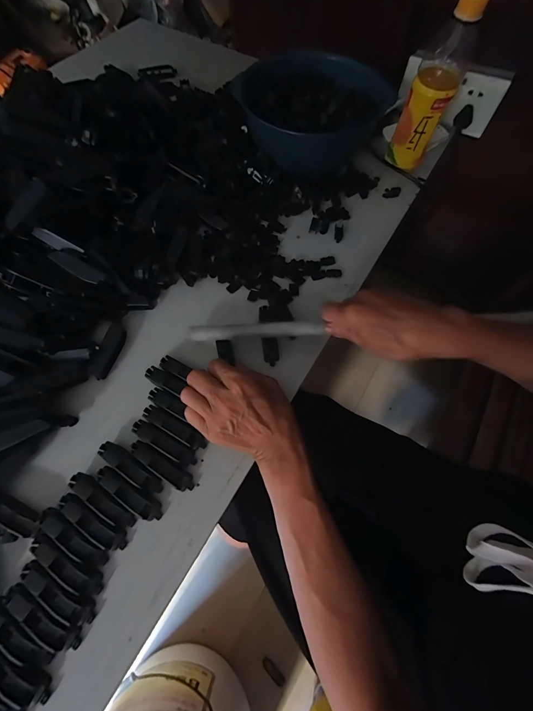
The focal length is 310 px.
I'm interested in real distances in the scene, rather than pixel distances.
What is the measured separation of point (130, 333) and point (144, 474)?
0.170m

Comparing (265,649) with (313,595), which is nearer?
(313,595)

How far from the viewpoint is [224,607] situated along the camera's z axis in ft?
2.452

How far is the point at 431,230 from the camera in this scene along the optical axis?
777 mm

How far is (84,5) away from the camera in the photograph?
131.7cm

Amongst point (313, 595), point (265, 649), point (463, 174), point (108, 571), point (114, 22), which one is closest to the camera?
point (313, 595)

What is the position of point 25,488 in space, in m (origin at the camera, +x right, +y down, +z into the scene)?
(-0.246, 0.133, 0.324)

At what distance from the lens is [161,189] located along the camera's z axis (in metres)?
0.408

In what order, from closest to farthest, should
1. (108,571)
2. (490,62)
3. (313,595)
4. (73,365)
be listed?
(313,595) → (108,571) → (73,365) → (490,62)

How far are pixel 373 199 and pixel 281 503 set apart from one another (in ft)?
1.523

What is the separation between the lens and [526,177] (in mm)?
591

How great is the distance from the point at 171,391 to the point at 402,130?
51.6 centimetres

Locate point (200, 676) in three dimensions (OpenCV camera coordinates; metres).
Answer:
(-0.122, 0.589, 0.610)

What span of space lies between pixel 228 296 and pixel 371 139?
1.362ft

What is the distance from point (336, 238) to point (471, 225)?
501 mm

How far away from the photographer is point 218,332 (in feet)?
1.164

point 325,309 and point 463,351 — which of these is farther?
point 325,309

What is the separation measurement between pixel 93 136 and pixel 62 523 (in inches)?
16.79

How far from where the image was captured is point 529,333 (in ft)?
0.943

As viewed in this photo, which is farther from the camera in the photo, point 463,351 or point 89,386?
point 89,386

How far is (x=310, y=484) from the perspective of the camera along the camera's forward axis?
0.975 ft

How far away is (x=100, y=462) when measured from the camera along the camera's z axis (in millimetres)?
329

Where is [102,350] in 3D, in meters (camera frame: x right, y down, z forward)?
(-0.190, -0.008, 0.356)
